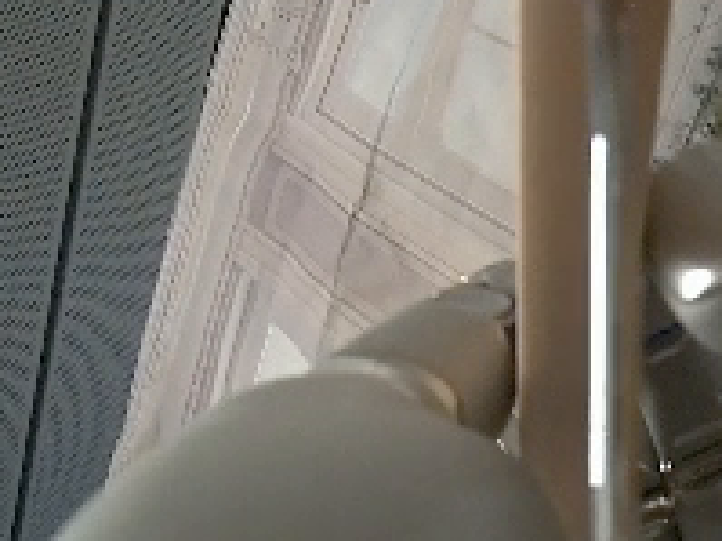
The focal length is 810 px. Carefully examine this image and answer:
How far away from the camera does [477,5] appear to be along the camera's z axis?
582 mm

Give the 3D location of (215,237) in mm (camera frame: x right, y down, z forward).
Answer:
(-112, -21, 807)

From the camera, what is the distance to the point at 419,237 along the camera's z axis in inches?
24.23

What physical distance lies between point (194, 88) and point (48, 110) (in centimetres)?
23.2

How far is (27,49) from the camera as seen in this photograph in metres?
1.53

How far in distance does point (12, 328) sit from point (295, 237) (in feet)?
3.59

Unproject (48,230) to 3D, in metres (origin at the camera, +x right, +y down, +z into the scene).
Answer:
(-0.476, -0.043, 1.657)

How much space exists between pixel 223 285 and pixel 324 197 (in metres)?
0.15

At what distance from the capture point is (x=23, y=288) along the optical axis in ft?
5.48

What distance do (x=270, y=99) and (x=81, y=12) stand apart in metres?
0.87

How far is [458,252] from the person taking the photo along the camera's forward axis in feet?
1.93

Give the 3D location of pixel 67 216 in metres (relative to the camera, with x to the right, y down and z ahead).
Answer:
(-0.451, -0.067, 1.663)

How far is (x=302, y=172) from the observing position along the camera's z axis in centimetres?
72.2

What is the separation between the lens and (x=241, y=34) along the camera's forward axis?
810 millimetres

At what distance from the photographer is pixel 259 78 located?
786 mm

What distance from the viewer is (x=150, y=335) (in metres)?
0.88
